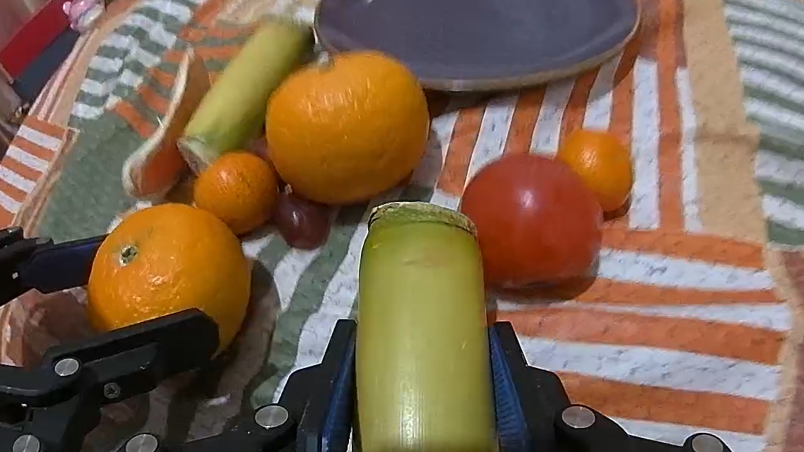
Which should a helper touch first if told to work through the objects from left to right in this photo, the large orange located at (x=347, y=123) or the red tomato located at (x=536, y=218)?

the large orange

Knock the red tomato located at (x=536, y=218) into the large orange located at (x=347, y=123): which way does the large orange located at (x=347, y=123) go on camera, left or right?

left

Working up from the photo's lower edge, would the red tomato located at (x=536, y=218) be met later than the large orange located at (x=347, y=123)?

no

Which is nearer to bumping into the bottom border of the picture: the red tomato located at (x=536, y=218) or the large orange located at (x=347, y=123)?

the red tomato

